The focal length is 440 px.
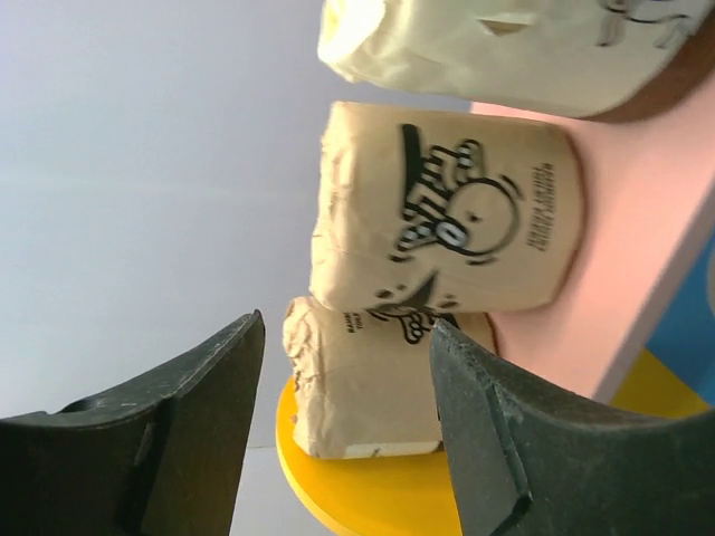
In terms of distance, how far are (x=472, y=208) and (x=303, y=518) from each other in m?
0.519

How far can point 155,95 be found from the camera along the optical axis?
1.336 ft

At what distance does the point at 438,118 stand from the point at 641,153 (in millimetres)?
83

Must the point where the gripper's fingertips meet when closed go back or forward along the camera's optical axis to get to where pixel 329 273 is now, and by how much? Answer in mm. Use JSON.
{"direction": "forward", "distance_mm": 40}

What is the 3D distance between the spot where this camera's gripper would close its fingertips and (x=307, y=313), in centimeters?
10.5

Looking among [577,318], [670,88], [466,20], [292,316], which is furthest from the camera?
[292,316]

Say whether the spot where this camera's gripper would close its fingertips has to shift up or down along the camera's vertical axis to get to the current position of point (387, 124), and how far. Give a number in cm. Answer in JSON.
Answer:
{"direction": "up", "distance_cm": 7.8}

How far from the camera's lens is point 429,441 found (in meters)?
0.247

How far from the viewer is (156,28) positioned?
15.08 inches

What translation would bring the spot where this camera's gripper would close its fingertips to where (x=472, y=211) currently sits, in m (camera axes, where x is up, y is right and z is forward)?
(0.044, 0.053, 0.033)

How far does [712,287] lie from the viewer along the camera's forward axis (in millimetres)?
283

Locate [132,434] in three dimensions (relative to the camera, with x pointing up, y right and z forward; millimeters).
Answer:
(-24, -31, 63)

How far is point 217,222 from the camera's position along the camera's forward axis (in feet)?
1.572

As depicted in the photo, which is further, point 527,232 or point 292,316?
point 292,316

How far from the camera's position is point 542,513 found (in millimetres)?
66

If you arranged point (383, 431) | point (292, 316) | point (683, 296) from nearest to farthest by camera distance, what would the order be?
1. point (383, 431)
2. point (292, 316)
3. point (683, 296)

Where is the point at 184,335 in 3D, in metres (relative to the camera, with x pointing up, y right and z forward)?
(-0.081, -0.205, 0.546)

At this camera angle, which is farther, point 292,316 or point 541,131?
point 292,316

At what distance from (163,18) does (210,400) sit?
40.2cm

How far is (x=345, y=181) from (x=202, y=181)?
1.078 ft

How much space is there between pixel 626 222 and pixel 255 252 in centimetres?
39.5

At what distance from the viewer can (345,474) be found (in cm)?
28.0

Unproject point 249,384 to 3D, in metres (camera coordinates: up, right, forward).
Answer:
(-0.034, -0.030, 0.132)

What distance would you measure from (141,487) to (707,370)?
490mm

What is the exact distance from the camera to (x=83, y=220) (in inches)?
17.69

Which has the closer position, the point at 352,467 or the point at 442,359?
the point at 442,359

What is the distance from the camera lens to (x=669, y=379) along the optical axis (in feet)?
1.368
